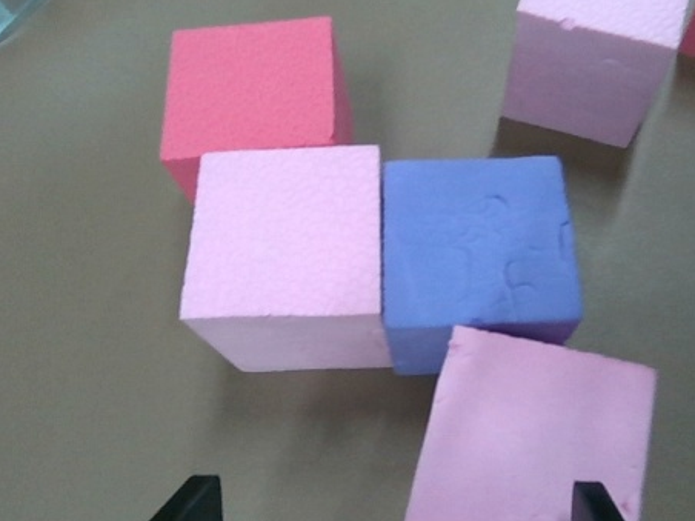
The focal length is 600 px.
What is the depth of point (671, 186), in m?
0.26
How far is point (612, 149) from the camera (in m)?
0.27
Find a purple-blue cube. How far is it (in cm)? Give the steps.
Location: (477, 229)
Opposite edges: (383, 268), (576, 263)
Apparent span = √((576 - 383)² + (268 - 263)²) = 193 px
Real span ≈ 6.0 cm
Distance = focal length × real span / apparent span = 600 × 6.0 / 193 = 18.7 cm
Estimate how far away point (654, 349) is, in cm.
23.4
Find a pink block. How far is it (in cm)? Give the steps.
Location: (531, 417)
Opposite edges: (426, 435), (642, 487)
Apparent span = √((642 - 426)² + (487 - 435)²) = 222 px
Real span ≈ 6.0 cm
Distance = focal length × real span / apparent span = 600 × 6.0 / 222 = 16.2 cm
